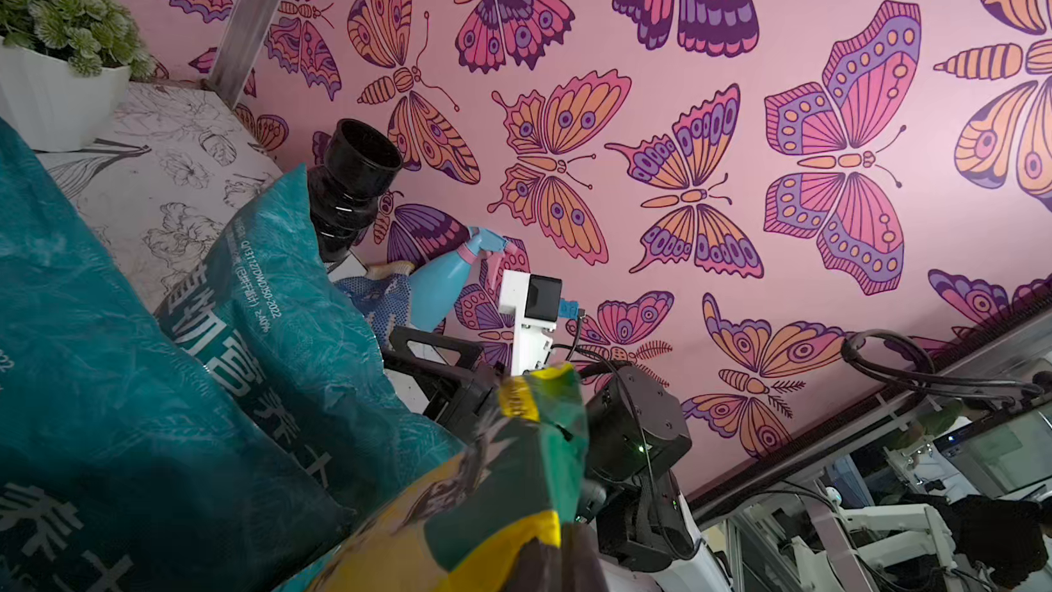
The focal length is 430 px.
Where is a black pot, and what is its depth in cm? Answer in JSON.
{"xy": [357, 173], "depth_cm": 54.6}
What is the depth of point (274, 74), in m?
0.700
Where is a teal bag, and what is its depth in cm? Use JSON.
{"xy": [139, 507], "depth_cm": 15.5}
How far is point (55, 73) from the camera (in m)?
0.385
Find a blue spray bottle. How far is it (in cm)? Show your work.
Pixel: (438, 280)
Edges: (410, 313), (492, 232)
Span in pixels = √((492 - 410)² + (313 - 232)²) = 115 px
Physical span ≈ 16.6 cm
Distance from the camera = focal length × physical span / span in pixels = 430 × 16.6 / 115 = 62.1 cm
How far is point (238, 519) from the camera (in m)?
0.165
